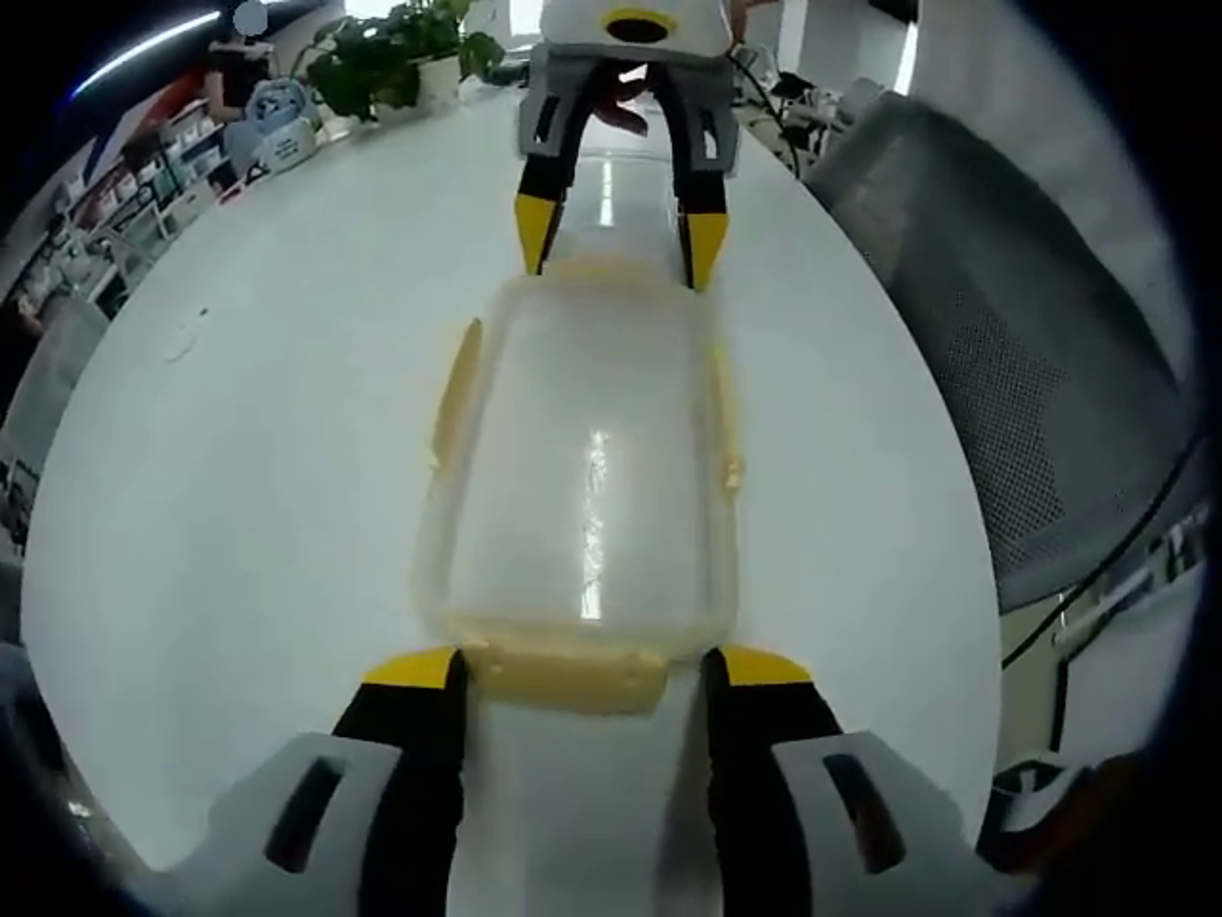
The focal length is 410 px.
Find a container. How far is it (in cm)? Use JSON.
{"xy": [575, 562], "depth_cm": 13.8}
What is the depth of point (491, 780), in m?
0.101
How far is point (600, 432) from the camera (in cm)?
16.2
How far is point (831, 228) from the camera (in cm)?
27.0
